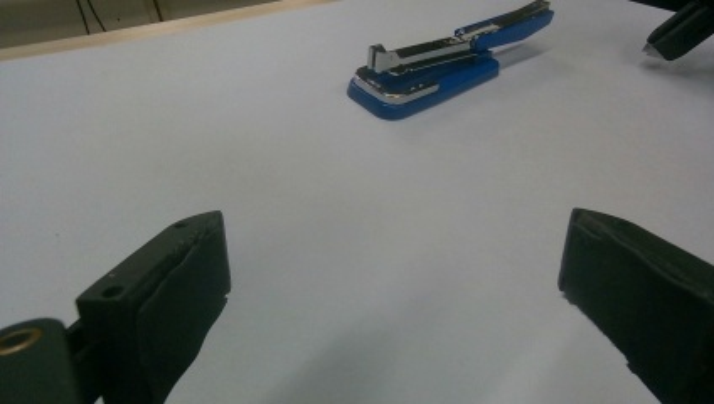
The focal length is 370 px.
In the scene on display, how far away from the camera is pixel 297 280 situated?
0.165m

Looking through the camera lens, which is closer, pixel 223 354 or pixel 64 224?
pixel 223 354

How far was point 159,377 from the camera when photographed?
0.063 meters

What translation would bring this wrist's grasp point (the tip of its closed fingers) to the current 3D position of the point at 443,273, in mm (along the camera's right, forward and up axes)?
(31, 58, -27)

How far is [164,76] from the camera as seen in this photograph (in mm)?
292

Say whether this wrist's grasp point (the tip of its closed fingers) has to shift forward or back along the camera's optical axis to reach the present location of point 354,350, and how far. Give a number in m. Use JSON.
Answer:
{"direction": "forward", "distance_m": 0.031}

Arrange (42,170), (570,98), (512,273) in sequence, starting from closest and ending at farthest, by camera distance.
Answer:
(512,273) < (42,170) < (570,98)

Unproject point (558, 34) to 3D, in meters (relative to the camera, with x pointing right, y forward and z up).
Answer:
(0.219, 0.391, 0.181)

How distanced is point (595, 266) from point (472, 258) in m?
0.098

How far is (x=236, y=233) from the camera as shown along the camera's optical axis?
0.182m

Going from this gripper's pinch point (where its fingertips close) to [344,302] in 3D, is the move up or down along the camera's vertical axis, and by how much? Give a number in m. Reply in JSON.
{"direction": "down", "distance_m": 0.037}

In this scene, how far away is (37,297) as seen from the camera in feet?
0.502

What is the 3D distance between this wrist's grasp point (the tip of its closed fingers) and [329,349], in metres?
0.064

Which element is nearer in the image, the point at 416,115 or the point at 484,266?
the point at 484,266

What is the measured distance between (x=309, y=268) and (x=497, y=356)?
0.287ft

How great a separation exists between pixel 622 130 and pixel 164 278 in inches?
12.23

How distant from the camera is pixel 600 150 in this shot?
9.65 inches

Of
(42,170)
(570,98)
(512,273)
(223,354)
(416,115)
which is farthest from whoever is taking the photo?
(570,98)

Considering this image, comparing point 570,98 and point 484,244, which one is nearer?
point 484,244

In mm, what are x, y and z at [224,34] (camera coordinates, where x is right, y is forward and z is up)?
(-128, 356, 164)

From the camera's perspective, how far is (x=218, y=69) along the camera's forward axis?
0.304m

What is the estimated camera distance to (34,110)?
0.251m

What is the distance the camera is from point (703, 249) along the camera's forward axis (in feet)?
0.616

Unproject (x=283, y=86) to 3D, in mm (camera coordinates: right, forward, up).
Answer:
(-57, 288, 91)

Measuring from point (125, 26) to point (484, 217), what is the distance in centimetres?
144.8

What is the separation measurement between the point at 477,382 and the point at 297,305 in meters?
0.077

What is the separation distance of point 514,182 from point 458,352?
11.6 cm
